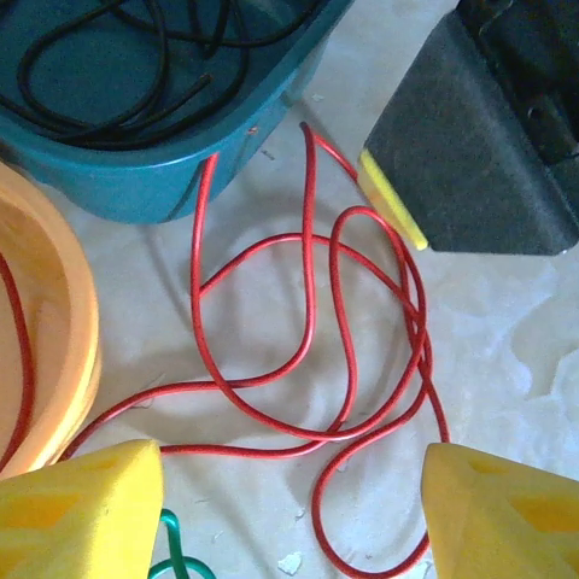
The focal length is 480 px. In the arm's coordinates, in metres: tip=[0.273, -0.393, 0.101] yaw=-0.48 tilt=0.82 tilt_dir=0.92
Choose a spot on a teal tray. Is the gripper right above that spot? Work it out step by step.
Teal tray: at (153, 186)
Going straight down, the gripper lands at: (252, 465)
Offset right in the image ≈ -0.037 m
Offset up in the image ≈ 0.080 m
Image right, in the arm's axes = (cos(yaw), sin(yaw)) = (cos(-0.48), sin(-0.48)) = (0.887, -0.462)
Image up, in the arm's axes = (-sin(yaw), cos(yaw)) = (0.462, 0.887)
Move = offset right * image right + offset up * image up = -0.037 * (0.887, -0.462) + 0.080 * (0.462, 0.887) = (0.004, 0.088) m
Target = tip + move = (0.273, -0.393) + (0.004, 0.088) = (0.277, -0.305) m
Length of the move = sqrt(0.004^2 + 0.088^2) = 0.088 m
Lined up (within 0.02 m)? 0.088 >= 0.02, so no
